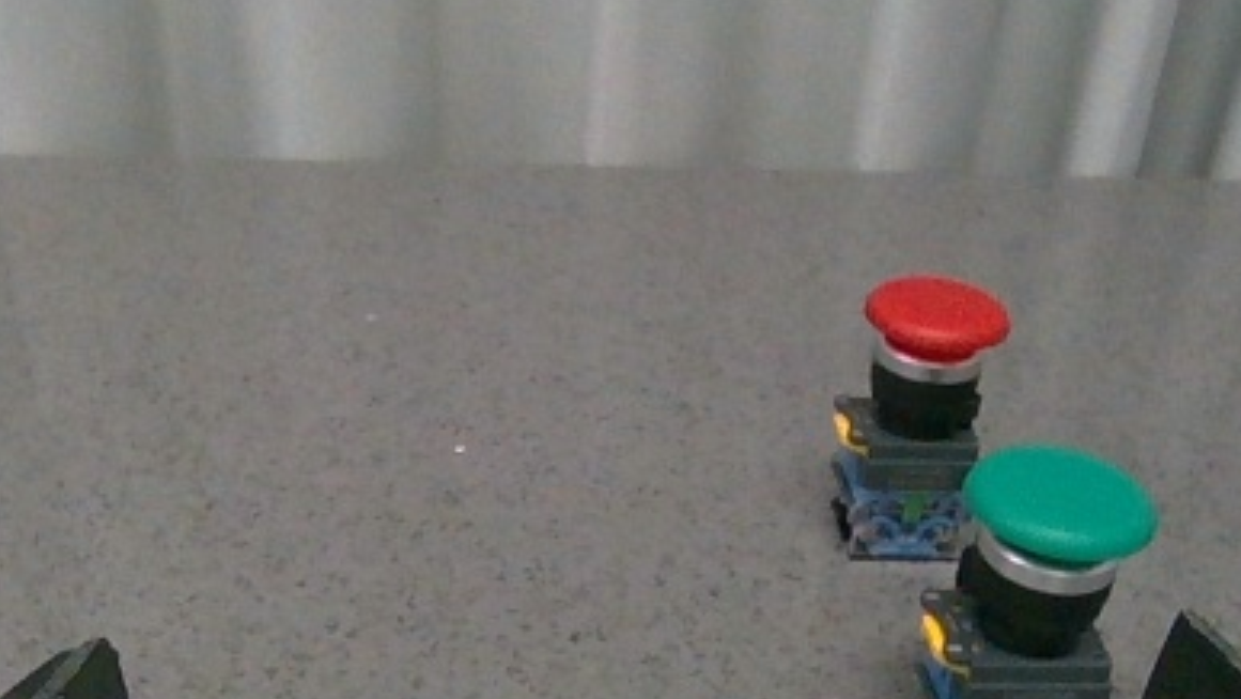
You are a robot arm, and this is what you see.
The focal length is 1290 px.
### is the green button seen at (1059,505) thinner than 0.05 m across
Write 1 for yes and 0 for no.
1

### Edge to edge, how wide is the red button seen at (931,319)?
About 36 mm

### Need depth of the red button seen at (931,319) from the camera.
About 338 mm

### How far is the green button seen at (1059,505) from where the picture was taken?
About 261 mm

